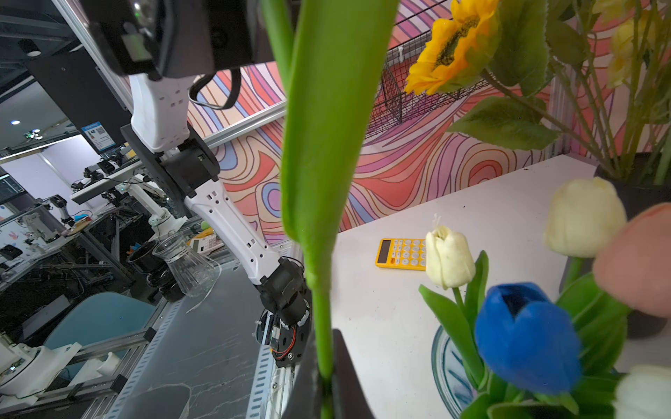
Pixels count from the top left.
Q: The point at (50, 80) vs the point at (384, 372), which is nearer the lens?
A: the point at (384, 372)
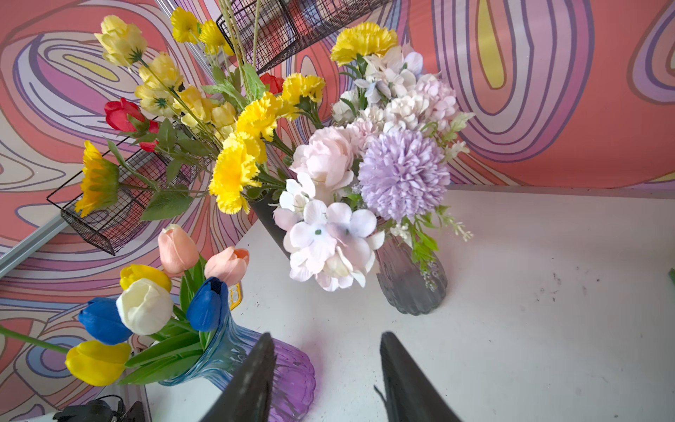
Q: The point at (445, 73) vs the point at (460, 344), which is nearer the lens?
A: the point at (460, 344)
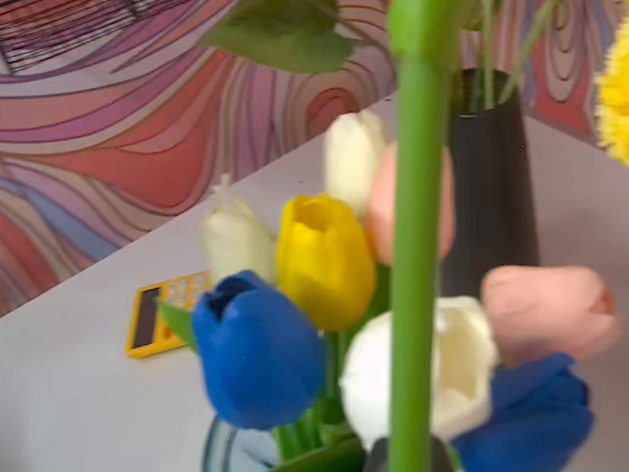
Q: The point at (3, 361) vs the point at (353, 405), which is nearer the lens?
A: the point at (353, 405)
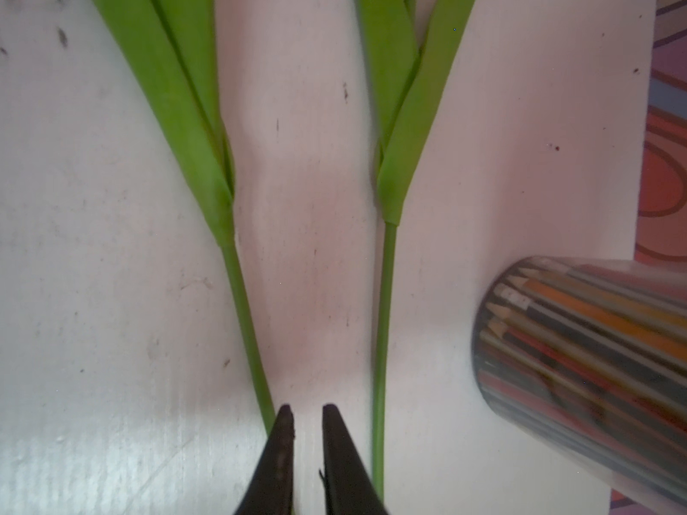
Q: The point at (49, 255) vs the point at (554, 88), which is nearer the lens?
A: the point at (49, 255)
